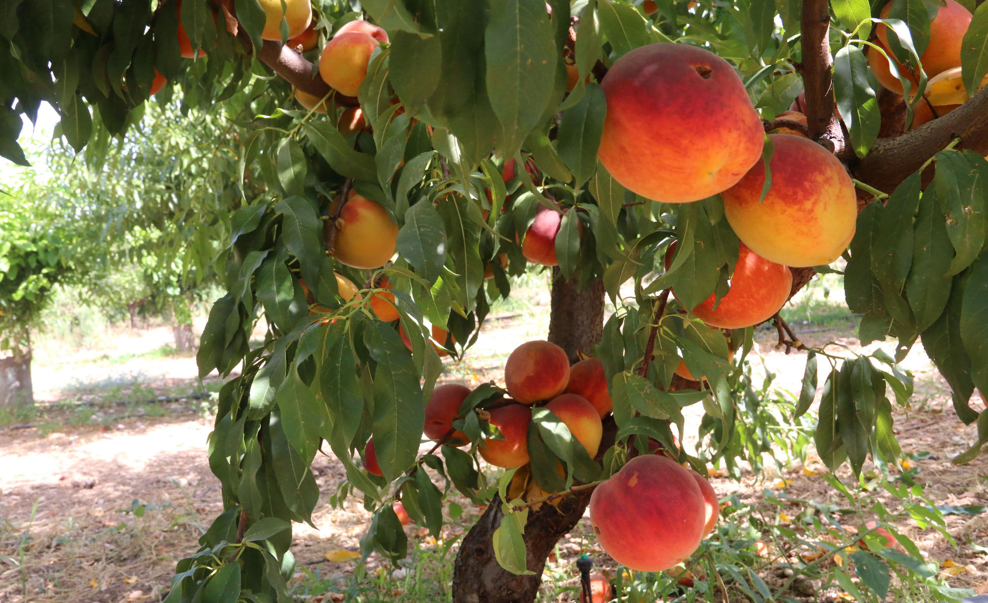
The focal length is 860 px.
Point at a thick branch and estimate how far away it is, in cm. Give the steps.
Pixel: (292, 68)
Opposite edges: (263, 45), (328, 93)
Apparent size = √((328 − 263)² + (93 − 45)²) = 81 px
Actual size ≈ 7.9 cm
Depth = focal length × actual size / apparent size = 860 × 7.9 / 81 = 83.9 cm
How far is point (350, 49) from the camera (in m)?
0.810
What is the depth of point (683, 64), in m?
0.478
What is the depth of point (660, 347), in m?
0.740
